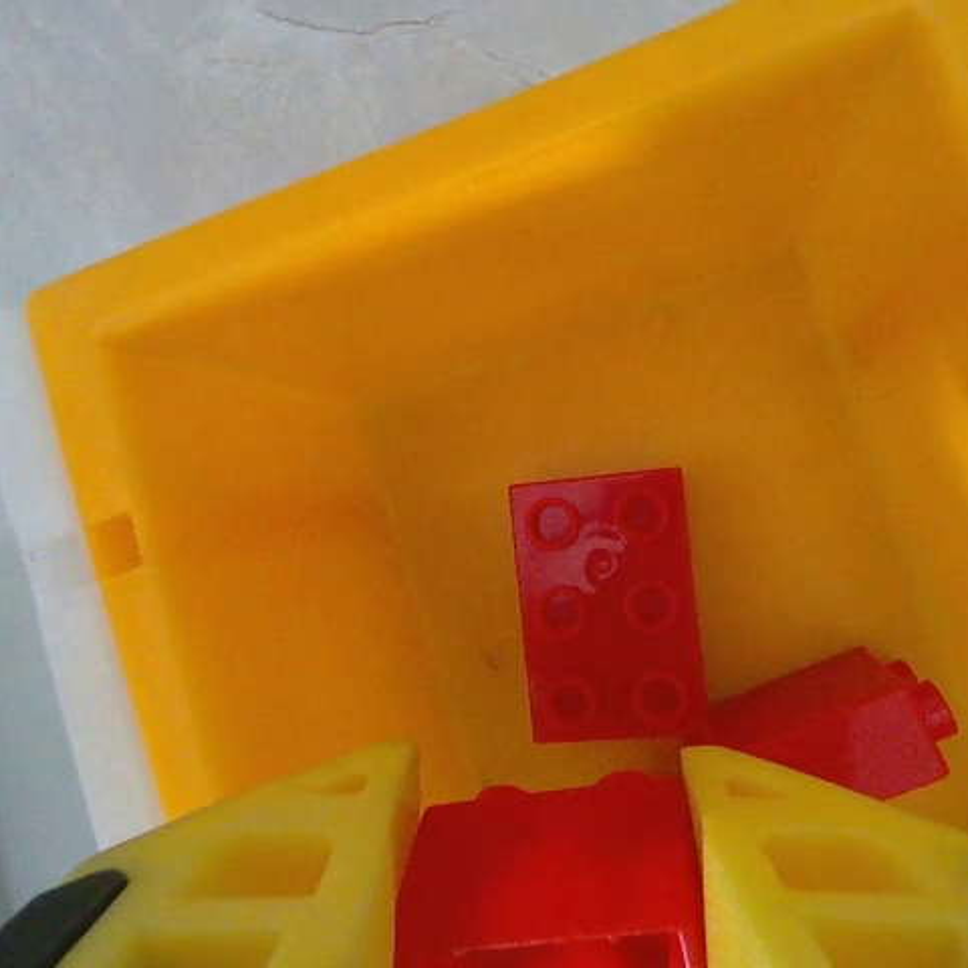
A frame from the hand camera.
Q: Is the red lego near (601, 543)'s width under 1 centimetre? (Y/N)
A: N
Q: Using depth, how far is the red lego near (601, 543) from the yellow-orange container near (791, 253)?
A: 6.7 centimetres
Q: Next: overall length of the red lego near (601, 543).
A: 4.5 centimetres
Q: Along the viewing direction, how far away is the red lego near (601, 543)?
A: 13.9 centimetres
